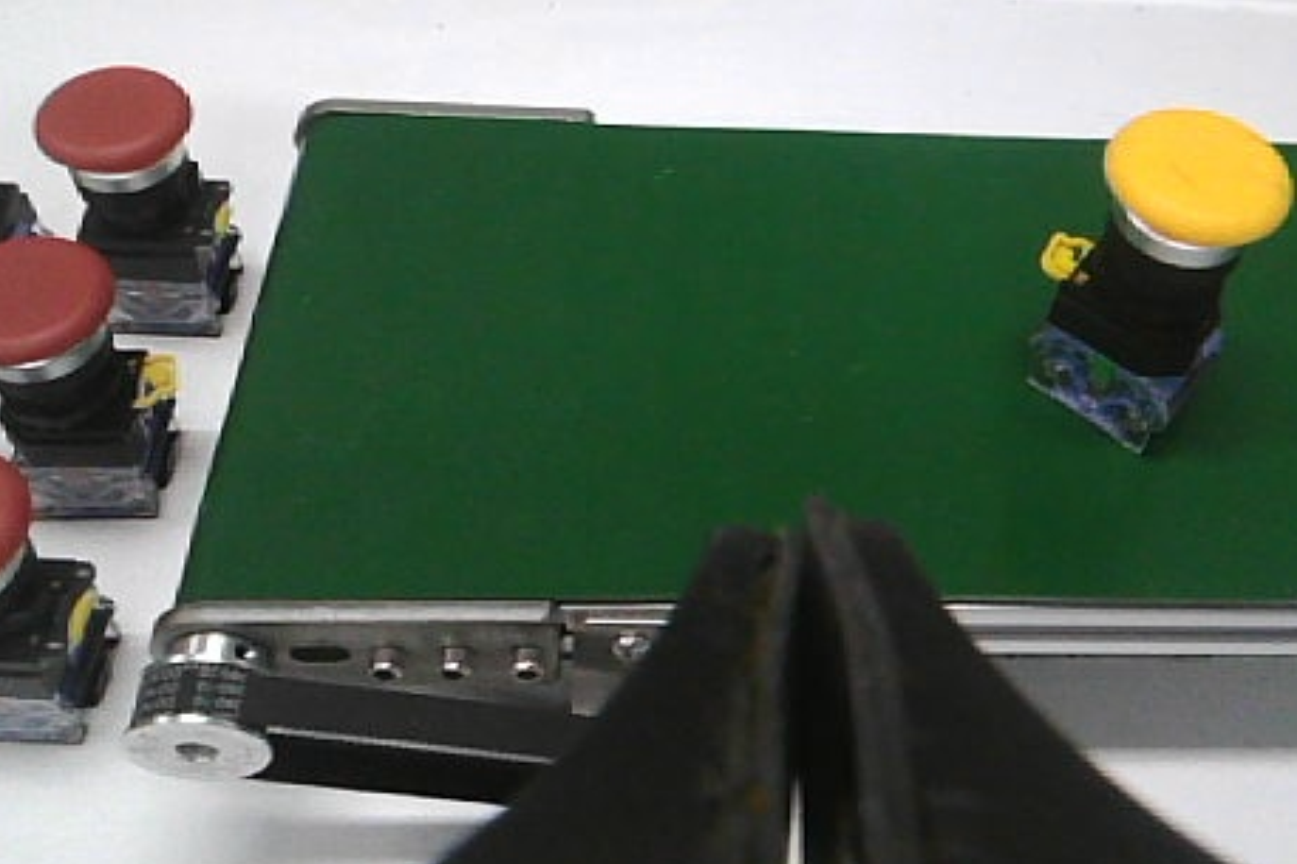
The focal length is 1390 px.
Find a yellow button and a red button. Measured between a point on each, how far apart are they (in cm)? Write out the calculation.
Yellow button: at (1196, 174), depth ≈ 28.3 cm
Red button: at (114, 120), depth ≈ 36.1 cm
Offset in the image plane ≈ 25.8 cm
Depth offset = 36.1 - 28.3 = 7.8 cm
Distance = sqrt(offset in the image plane^2 + depth offset^2) = sqrt(25.8^2 + 7.8^2) = 27.0 cm
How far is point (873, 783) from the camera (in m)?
0.079
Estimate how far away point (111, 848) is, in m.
0.316
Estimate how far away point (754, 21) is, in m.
0.534
